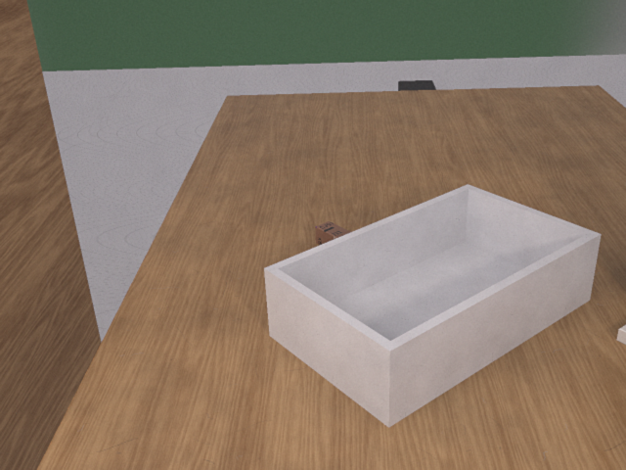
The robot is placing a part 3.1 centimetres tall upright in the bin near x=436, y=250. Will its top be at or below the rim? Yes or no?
Yes

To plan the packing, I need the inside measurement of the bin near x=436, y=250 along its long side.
Roughly 21.9 centimetres

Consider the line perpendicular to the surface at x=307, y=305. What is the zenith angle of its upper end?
Roughly 90°

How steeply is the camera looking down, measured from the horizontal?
Roughly 27°

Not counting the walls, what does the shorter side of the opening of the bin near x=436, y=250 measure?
Roughly 12.3 centimetres

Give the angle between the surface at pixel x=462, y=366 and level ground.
Roughly 90°

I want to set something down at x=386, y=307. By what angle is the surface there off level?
Roughly 0°

